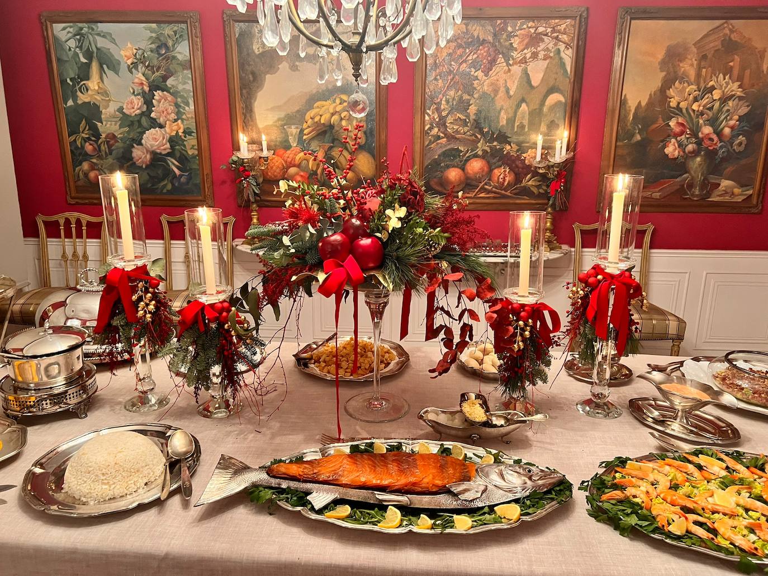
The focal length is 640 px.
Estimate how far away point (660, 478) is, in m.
1.220
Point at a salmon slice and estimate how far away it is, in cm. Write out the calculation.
Location: (380, 471)
Edge pixels: (266, 471), (474, 472)
Size in the image = sqrt((474 - 266)^2 + (472 - 471)^2) = 208 px
True size ≈ 39.6 cm
Distance = focal length * true size / size in the image = 640 * 39.6 / 208 = 121.8 cm
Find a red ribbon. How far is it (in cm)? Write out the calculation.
Location: (337, 289)
Edge pixels: (340, 438), (348, 256)
Size in the image = sqrt((348 - 340)^2 + (438 - 256)^2) = 182 px
True size ≈ 36.8 cm
Distance = focal length * true size / size in the image = 640 * 36.8 / 182 = 129.4 cm
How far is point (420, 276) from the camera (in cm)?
139.2
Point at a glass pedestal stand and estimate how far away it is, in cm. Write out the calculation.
Location: (376, 399)
Edge pixels: (376, 289), (376, 422)
Size in the image = 422 - 289 = 133 px
True size ≈ 31.7 cm
Distance = focal length * true size / size in the image = 640 * 31.7 / 133 = 152.5 cm
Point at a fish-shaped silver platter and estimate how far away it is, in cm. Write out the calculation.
Location: (394, 497)
Edge pixels: (211, 481), (567, 500)
Size in the image = sqrt((567 - 211)^2 + (500 - 481)^2) = 357 px
True size ≈ 65.7 cm
Distance = focal length * true size / size in the image = 640 * 65.7 / 357 = 117.8 cm
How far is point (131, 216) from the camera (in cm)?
152.7
